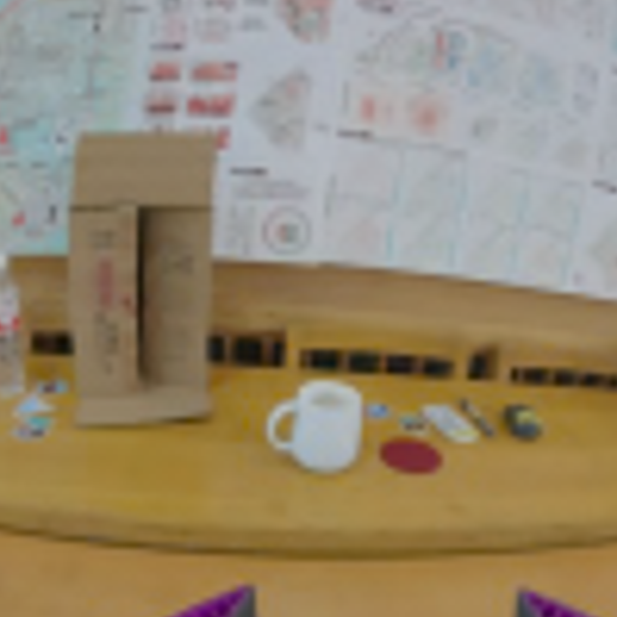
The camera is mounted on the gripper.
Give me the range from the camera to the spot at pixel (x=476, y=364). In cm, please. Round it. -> Approximately 107cm
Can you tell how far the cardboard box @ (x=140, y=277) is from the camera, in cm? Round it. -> Approximately 84cm
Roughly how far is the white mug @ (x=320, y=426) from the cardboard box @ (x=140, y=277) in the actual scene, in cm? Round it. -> Approximately 39cm
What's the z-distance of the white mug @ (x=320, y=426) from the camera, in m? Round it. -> Approximately 0.67m
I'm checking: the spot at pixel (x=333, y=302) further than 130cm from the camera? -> No
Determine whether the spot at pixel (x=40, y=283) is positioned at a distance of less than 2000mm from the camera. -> Yes
